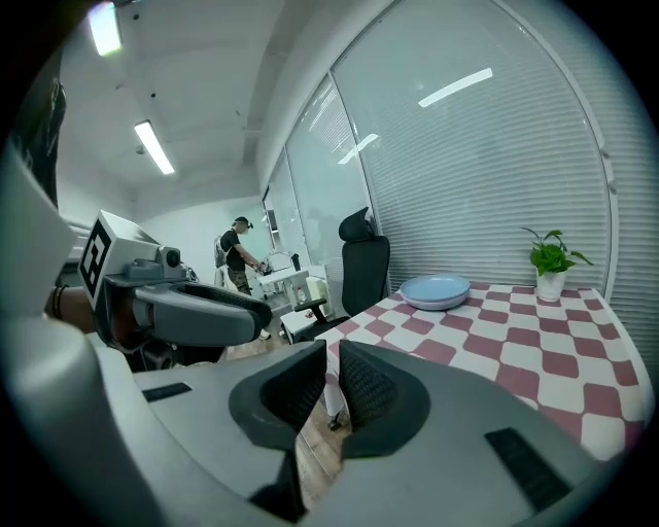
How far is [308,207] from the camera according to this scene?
1.60 metres

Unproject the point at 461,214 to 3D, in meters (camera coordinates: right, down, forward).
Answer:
(0.558, -0.207, 0.532)

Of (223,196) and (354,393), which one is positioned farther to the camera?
(223,196)

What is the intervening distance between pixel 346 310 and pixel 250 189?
350.0 cm

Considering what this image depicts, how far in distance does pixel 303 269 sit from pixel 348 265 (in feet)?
3.16

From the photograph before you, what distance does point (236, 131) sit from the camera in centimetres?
200.6

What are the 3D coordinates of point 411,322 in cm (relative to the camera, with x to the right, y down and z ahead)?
(24.0, 17.9, 41.8)

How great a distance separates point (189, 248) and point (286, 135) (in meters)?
3.05

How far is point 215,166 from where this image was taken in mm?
2718

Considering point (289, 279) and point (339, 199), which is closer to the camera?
point (339, 199)

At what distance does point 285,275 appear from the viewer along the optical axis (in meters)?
1.88

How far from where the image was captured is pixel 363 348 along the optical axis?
91 mm

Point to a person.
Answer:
(239, 252)

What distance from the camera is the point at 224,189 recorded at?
2906 mm

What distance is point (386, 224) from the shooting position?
2.914ft

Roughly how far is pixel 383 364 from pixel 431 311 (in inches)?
19.25

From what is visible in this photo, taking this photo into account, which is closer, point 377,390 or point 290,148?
point 377,390

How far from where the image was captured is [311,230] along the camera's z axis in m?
1.66
